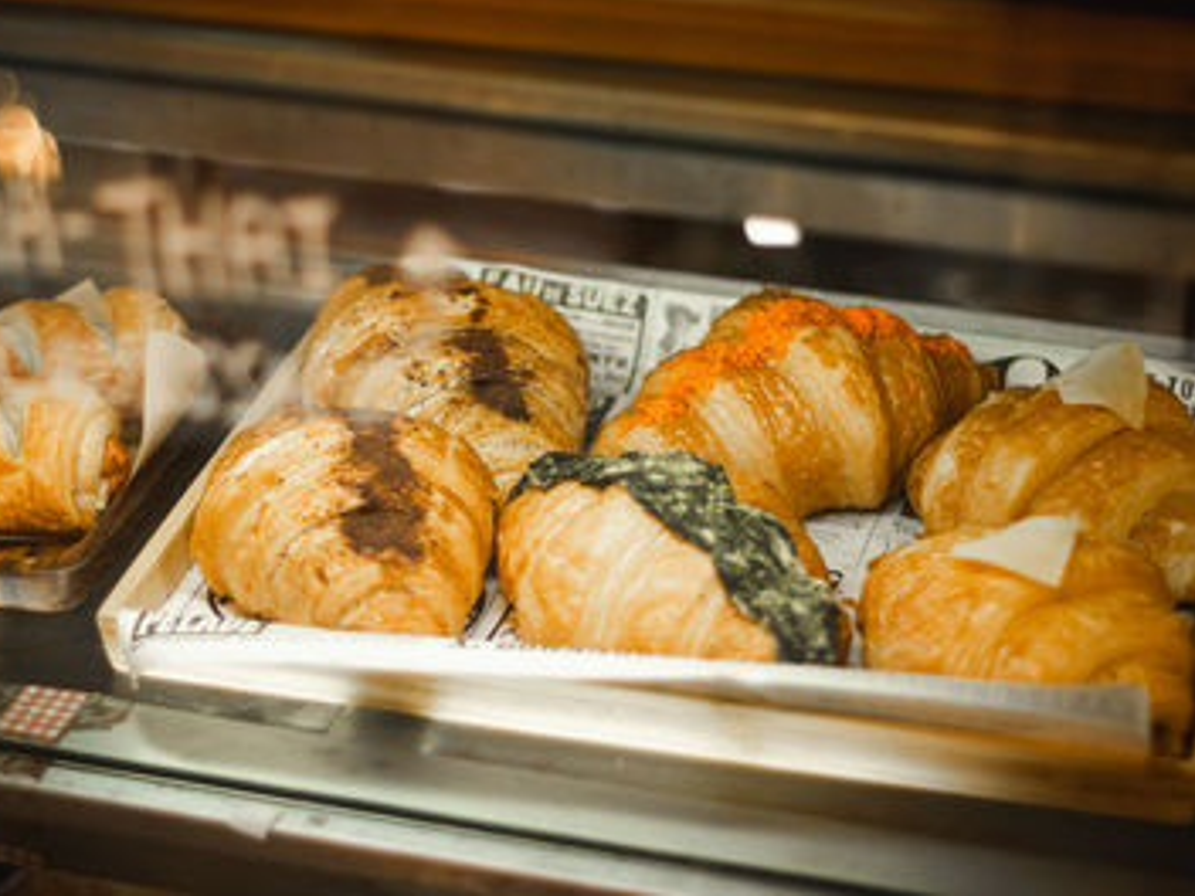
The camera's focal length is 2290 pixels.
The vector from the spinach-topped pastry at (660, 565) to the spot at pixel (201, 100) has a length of 9.5 inches.
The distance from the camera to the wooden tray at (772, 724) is 31.9 inches.
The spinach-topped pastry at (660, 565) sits 33.0 inches from the camera.
